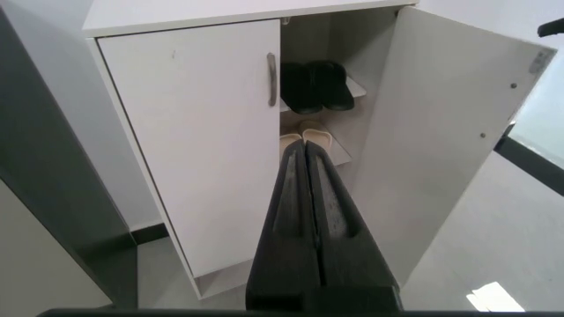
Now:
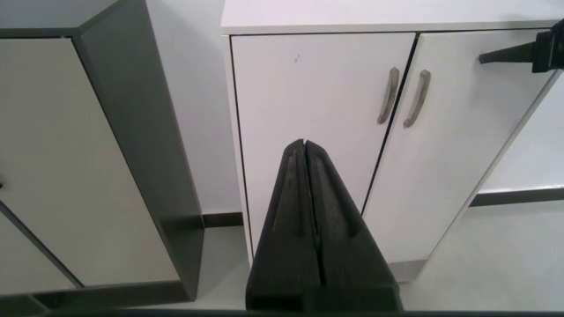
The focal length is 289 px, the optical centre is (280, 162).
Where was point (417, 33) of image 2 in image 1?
[281, 19]
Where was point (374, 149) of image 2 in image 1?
[273, 131]
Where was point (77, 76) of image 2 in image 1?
out of view
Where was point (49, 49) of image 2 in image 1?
out of view
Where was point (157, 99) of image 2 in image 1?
[46, 117]
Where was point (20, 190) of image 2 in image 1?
out of view
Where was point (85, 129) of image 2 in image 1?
out of view
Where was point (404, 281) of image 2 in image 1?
hidden
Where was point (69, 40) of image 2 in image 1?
out of view
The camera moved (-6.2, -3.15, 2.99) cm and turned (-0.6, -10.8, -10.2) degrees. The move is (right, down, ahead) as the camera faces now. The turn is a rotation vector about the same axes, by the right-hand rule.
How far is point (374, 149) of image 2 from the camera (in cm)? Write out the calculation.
In image 1: (273, 131)
Lens distortion: small
With the camera's turn undone = (273, 131) rotated by (0.6, 10.8, 10.2) degrees = (334, 132)
Disparity in x = 334 - 374 = -40 px
Pixels from centre = 334 - 280 = 54 px
Depth = (focal length × move right - pixels from centre × move ahead) / disparity = (289 × (-6.2) - 54 × 2.99) / (-40) = (-1791.8 - 161.46) / (-40) = -1953.26 / (-40) = 48.8 cm
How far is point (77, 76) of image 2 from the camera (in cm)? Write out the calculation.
In image 1: out of view, so can't triangulate
Depth by eye ≈ 35.9 cm
